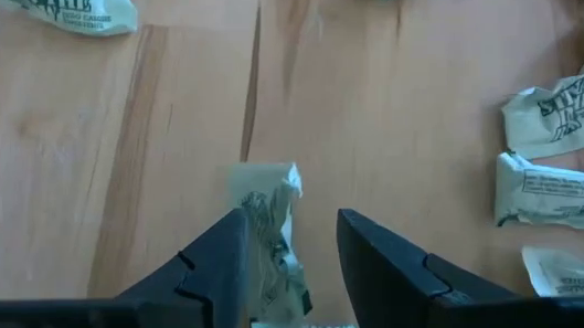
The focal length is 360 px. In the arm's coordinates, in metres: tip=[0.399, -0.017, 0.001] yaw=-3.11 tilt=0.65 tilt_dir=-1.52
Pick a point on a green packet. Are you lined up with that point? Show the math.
Green packet: pixel (89, 9)
Where the gripper would land if it went straight down: (298, 232)
Offset right in the image ≈ -0.075 m
Offset up in the image ≈ 0.078 m
Image right, in the arm's axes = (cos(yaw), sin(yaw)) = (cos(-3.11), sin(-3.11)) = (-1.000, -0.032)
Image up, in the arm's axes = (-sin(yaw), cos(yaw)) = (0.032, -1.000)
Move = offset right × image right + offset up × image up = -0.075 × (-1.000, -0.032) + 0.078 × (0.032, -1.000) = (0.077, -0.076) m
Goal = tip + move = (0.399, -0.017) + (0.077, -0.076) = (0.476, -0.093) m
Length of the move = √(0.077² + (-0.076)²) = 0.108 m
Lined up (within 0.02 m)? 0.108 ≥ 0.02, so no
